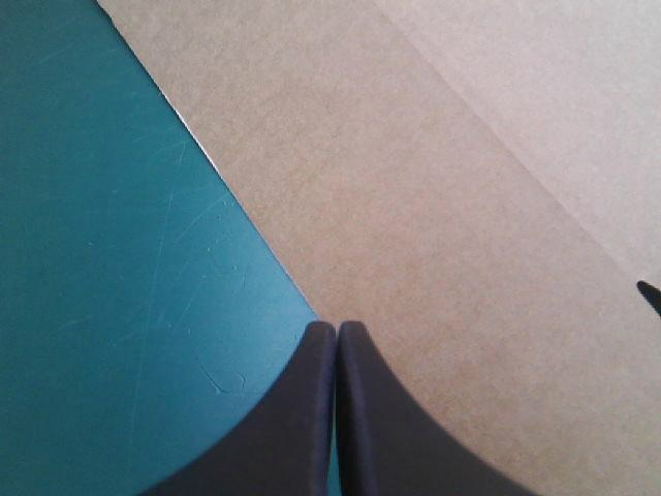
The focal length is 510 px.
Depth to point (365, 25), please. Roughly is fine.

24 centimetres.

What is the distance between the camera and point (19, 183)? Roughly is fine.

24 centimetres.

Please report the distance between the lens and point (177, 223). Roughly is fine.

22 centimetres.

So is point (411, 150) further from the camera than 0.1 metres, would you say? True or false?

True.

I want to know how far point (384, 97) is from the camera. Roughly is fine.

23 centimetres.

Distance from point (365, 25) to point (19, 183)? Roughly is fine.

18 centimetres.

